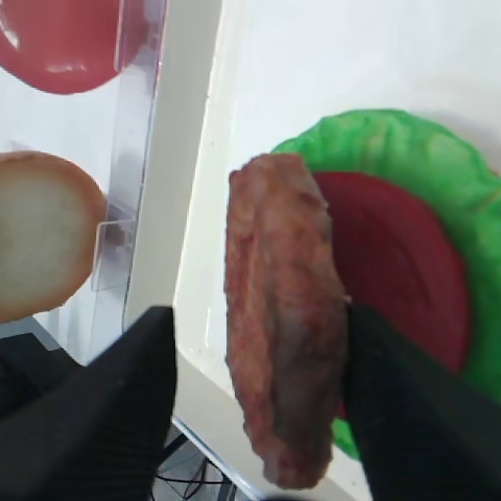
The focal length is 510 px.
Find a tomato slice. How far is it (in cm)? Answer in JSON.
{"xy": [398, 263], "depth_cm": 15.1}
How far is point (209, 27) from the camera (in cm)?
23.2
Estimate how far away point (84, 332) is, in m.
0.363
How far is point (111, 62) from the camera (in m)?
0.252
